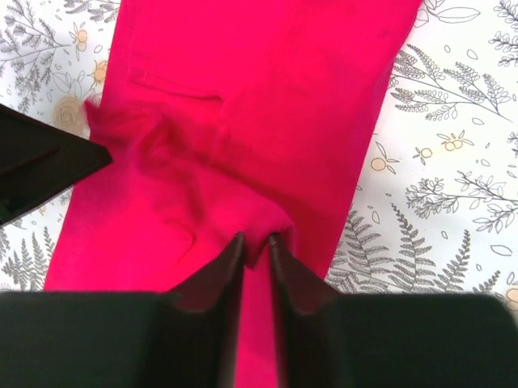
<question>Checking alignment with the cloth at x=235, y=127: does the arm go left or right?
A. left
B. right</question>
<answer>A.</answer>
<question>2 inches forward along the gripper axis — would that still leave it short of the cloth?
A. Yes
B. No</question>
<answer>A.</answer>
